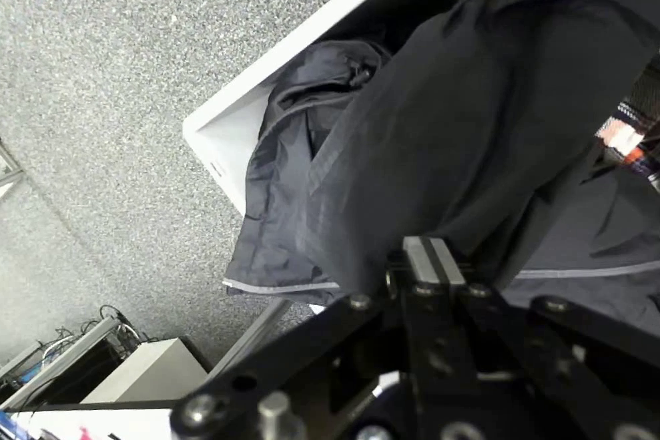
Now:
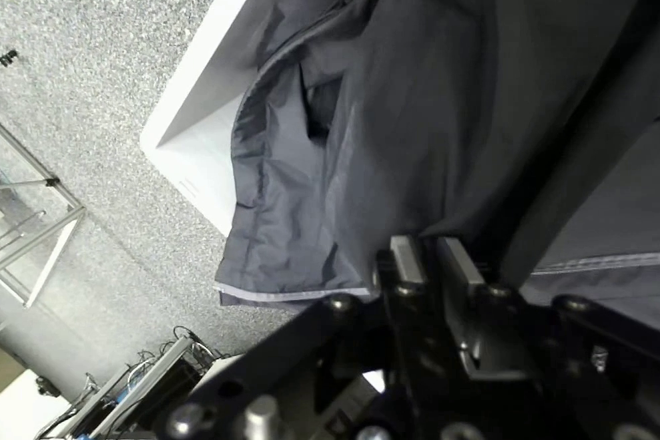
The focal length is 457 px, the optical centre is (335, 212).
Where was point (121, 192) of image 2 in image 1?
[69, 161]
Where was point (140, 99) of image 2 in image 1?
[110, 72]
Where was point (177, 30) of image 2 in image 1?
[164, 14]
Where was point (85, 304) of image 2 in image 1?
[2, 273]
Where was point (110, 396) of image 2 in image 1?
[12, 375]
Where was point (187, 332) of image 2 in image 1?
[115, 312]
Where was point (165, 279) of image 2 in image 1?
[101, 255]
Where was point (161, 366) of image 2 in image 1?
[81, 345]
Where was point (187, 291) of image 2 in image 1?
[123, 270]
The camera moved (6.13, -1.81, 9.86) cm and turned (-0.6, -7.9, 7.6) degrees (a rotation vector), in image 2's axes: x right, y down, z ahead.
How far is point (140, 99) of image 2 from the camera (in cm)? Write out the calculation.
Match in image 1: (110, 72)
Lens distortion: small
With the camera's turn undone = (110, 72) rotated by (0.6, 7.9, -7.6) degrees = (168, 100)
Parallax in x = 168 − 140 = 28 px
Pixels from centre = 168 − 335 = -167 px
Depth = (focal length × move right − pixels from centre × move ahead) / parallax = (457 × 6.13 − (-167) × 9.86) / 28 = (2801.41 − (-1646.62)) / 28 = 4448.03 / 28 = 158.9 cm
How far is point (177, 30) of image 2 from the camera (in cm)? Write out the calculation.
Match in image 1: (164, 14)
Lens distortion: small
With the camera's turn undone = (164, 14) rotated by (0.6, 7.9, -7.6) degrees = (208, 37)
Parallax in x = 208 − 177 = 31 px
Pixels from centre = 208 − 335 = -127 px
Depth = (focal length × move right − pixels from centre × move ahead) / parallax = (457 × 6.13 − (-127) × 9.86) / 31 = (2801.41 − (-1252.22)) / 31 = 4053.63 / 31 = 130.8 cm
